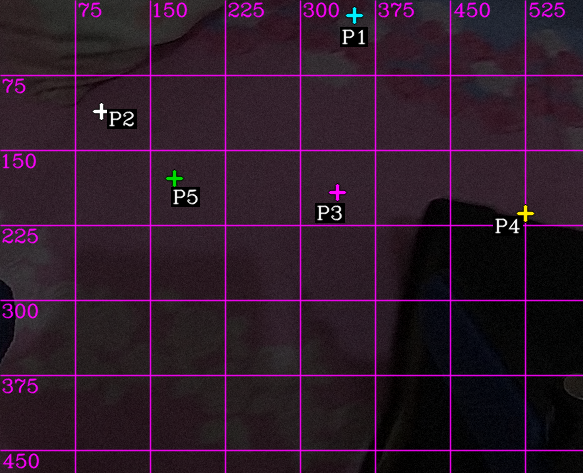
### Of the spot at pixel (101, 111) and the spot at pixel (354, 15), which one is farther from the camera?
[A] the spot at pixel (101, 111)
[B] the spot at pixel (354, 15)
B

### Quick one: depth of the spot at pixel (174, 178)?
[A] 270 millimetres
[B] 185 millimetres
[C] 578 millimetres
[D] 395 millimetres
A

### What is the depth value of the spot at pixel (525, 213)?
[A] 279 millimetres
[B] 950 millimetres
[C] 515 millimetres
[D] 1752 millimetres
A

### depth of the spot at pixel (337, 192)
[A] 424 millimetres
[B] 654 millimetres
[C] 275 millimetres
C

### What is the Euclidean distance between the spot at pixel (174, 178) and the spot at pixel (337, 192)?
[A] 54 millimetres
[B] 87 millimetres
B

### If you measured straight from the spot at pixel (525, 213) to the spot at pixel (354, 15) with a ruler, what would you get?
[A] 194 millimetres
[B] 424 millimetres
A

